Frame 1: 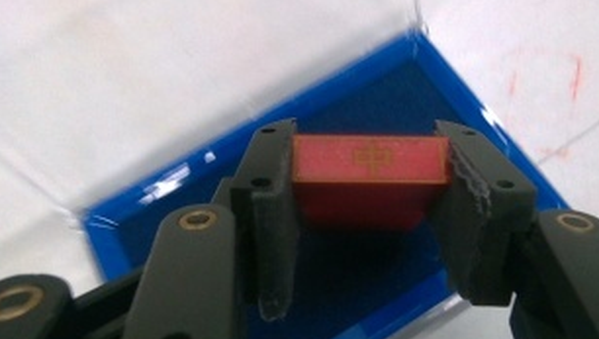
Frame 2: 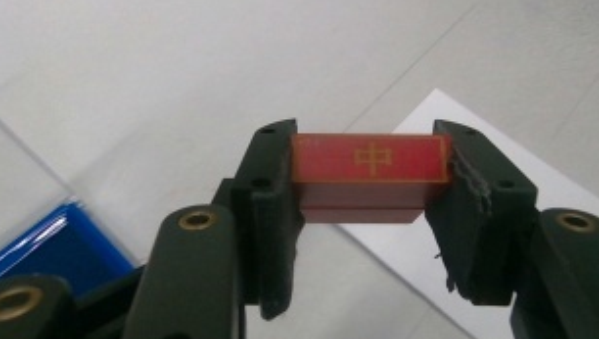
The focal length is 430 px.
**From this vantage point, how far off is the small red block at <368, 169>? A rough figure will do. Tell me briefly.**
Approximately 96 mm.

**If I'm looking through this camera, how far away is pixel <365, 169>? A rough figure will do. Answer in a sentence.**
It's 96 mm away.

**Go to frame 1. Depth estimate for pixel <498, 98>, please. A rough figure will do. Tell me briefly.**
About 154 mm from the camera.

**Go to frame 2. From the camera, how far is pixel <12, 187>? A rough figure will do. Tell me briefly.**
Somewhere near 222 mm.

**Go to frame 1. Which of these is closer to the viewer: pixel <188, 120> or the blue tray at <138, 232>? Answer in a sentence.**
The blue tray at <138, 232> is closer.

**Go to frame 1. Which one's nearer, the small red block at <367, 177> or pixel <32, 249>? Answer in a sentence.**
That would be the small red block at <367, 177>.

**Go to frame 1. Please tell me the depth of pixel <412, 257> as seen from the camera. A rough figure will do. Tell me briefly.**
Estimated at 122 mm.

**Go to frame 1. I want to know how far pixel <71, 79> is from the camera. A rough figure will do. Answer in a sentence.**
That's 183 mm.

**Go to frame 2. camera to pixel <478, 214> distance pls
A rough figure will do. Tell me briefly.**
Looks like 80 mm.

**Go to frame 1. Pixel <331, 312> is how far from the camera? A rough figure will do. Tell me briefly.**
Around 119 mm.

